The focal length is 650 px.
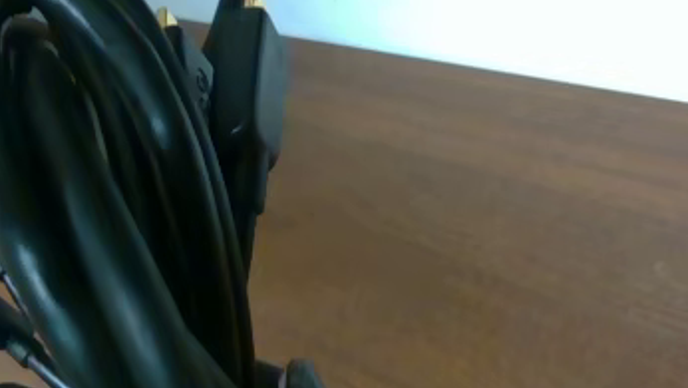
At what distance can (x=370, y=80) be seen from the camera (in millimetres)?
757

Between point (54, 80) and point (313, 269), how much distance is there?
0.497 meters

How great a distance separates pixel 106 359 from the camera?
6.7 cm

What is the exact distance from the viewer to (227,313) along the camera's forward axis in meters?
0.092

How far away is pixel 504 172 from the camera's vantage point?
60.7cm

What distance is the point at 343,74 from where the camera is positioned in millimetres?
781

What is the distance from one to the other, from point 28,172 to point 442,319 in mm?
459

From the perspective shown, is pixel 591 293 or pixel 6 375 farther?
pixel 6 375

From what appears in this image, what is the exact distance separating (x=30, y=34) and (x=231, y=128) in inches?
1.80

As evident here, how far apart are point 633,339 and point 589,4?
30.8cm

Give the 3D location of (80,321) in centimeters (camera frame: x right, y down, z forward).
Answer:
(-2.8, 1.4, 6.7)

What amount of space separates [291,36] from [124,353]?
845 millimetres

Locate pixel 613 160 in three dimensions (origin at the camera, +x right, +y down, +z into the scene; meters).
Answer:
(0.227, -0.030, 0.592)

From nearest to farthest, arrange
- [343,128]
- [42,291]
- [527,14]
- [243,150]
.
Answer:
[42,291]
[243,150]
[527,14]
[343,128]

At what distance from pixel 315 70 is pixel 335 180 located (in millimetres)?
214

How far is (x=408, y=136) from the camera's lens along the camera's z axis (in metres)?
0.670

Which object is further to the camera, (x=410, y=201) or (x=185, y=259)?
(x=410, y=201)

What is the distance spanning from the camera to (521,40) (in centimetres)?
68.1

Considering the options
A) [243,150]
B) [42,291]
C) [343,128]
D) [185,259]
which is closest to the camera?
[42,291]

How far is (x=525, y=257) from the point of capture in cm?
53.3

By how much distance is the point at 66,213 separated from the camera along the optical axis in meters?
0.068

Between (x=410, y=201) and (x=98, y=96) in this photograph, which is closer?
(x=98, y=96)

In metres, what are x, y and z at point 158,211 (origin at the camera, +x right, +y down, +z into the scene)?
(-0.026, 0.002, 0.087)
